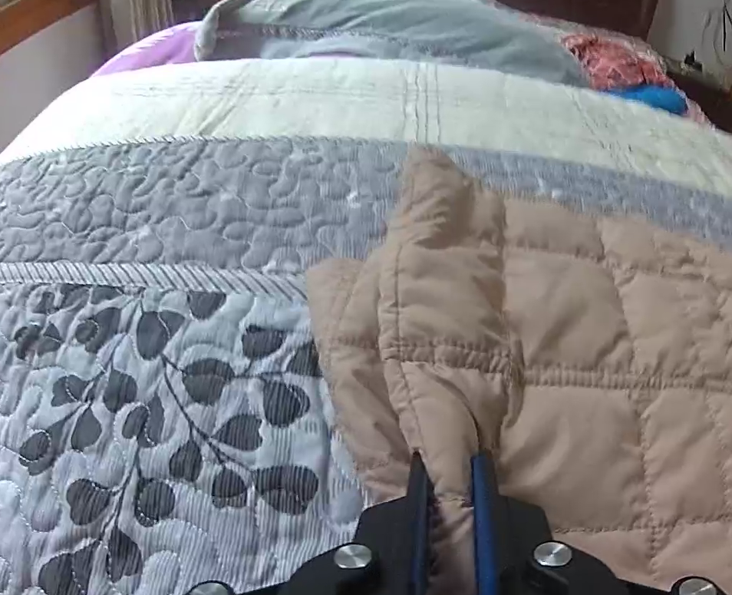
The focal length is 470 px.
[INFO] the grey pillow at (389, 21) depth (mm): 687
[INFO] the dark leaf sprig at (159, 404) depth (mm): 189
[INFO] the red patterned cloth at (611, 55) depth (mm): 1212
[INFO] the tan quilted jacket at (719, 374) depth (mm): 139
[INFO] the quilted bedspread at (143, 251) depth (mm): 255
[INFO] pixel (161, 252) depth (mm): 254
